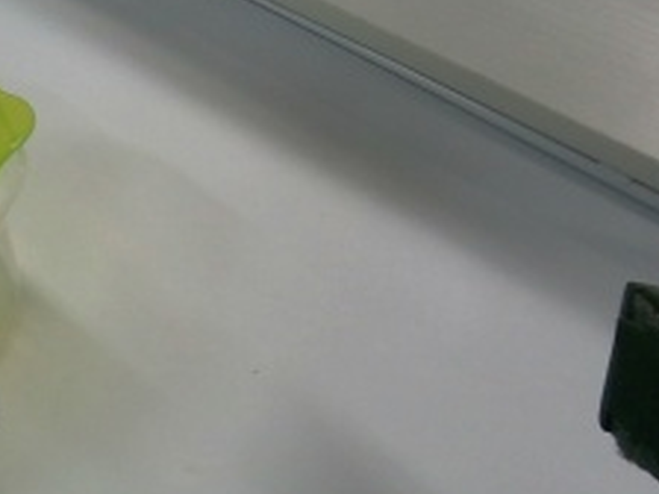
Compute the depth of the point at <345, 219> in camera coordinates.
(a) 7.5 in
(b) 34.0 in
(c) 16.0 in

a

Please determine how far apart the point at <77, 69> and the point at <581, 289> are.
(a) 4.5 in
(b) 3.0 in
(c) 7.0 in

c

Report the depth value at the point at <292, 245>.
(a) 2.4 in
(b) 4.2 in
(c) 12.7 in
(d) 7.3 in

d

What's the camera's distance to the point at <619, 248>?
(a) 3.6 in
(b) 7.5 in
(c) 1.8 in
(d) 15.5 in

b

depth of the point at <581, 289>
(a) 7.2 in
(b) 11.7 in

a

